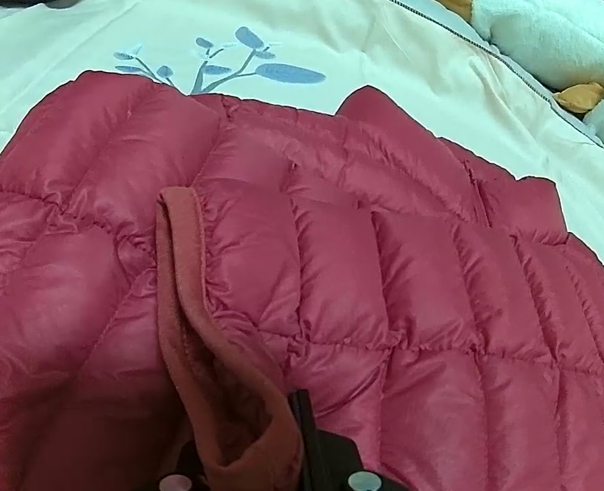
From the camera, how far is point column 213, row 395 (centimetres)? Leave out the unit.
9.5
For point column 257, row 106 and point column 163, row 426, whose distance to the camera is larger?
point column 257, row 106
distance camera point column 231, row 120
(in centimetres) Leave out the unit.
19.2
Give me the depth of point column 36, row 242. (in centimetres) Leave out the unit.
10.6
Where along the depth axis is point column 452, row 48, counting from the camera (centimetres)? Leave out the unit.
40.5
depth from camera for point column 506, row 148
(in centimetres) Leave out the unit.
40.6
